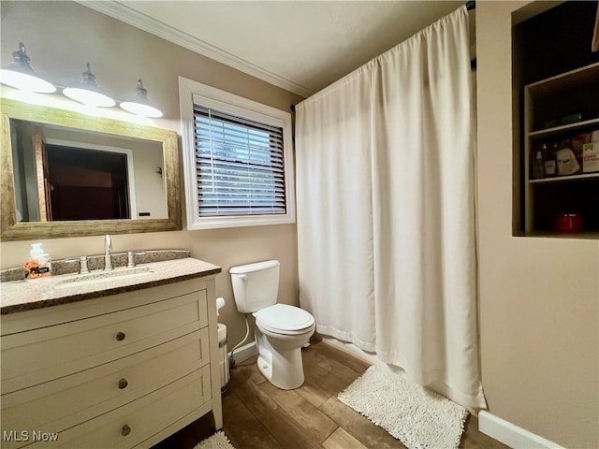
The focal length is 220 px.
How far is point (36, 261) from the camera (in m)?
1.074
